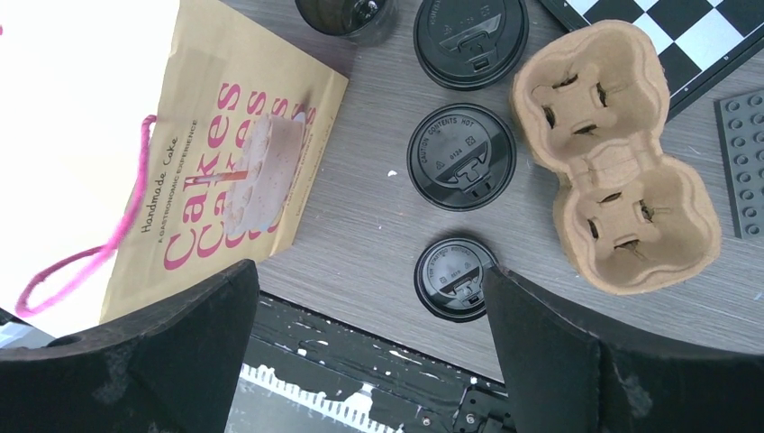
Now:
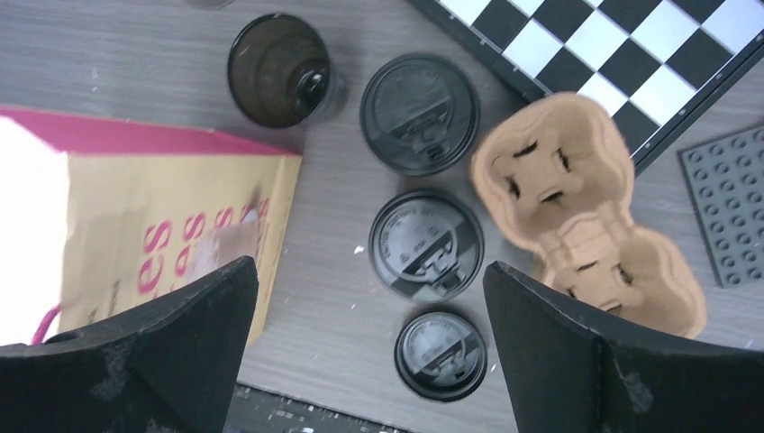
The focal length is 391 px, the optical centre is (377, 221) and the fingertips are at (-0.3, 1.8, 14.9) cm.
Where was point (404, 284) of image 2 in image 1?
[437, 189]
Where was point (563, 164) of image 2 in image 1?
[600, 98]
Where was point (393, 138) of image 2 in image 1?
[443, 49]
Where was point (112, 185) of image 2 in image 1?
[206, 24]
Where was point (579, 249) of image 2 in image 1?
[606, 173]
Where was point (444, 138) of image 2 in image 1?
[491, 52]
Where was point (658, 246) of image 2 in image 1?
[683, 177]
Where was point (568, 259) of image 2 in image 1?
[594, 183]
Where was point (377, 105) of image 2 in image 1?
[433, 15]
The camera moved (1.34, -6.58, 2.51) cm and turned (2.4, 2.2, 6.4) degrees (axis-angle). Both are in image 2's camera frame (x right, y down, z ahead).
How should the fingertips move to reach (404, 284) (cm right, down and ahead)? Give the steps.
Match in image 1: (437, 189)
Lens distortion: small
Corrected for the turn = (437, 189) rotated by (-2.4, -2.2, -6.4) degrees = (419, 200)
Parallax in y = 200 - 284 = -84 px
Pixels from centre = 200 - 221 = -21 px
Depth = (focal length * move down - pixels from centre * move ahead) / parallax = (391 * (-6.58) - (-21) * 2.51) / (-84) = (-2572.78 - (-52.71)) / (-84) = -2520.07 / (-84) = 30.0 cm
Right of the camera = (x - centre x) * depth / focal length = (404 - 377) * 30.0 / 391 = 2.1 cm
Down from the camera = (y - centre y) * depth / focal length = (284 - 221) * 30.0 / 391 = 4.8 cm
Offset = (right, down, depth) - fingertips = (2.1, 4.8, 30.0) - (-0.3, 1.8, 14.9) = (2.4, 3.0, 15.1) cm
Between the fingers? no
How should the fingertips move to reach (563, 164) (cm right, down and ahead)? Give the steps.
Match in image 1: (600, 98)
Lens distortion: small
Corrected for the turn = (600, 98) rotated by (-2.4, -2.2, -6.4) degrees = (564, 96)
Parallax in y = 96 - 164 = -68 px
Pixels from centre = 96 - 221 = -125 px
Depth = (focal length * move down - pixels from centre * move ahead) / parallax = (391 * (-6.58) - (-125) * 2.51) / (-68) = (-2572.78 - (-313.75)) / (-68) = -2259.03 / (-68) = 33.2 cm
Right of the camera = (x - centre x) * depth / focal length = (563 - 377) * 33.2 / 391 = 15.8 cm
Down from the camera = (y - centre y) * depth / focal length = (164 - 221) * 33.2 / 391 = -4.8 cm
Offset = (right, down, depth) - fingertips = (15.8, -4.8, 33.2) - (-0.3, 1.8, 14.9) = (16.1, -6.6, 18.3) cm
Between the fingers? no
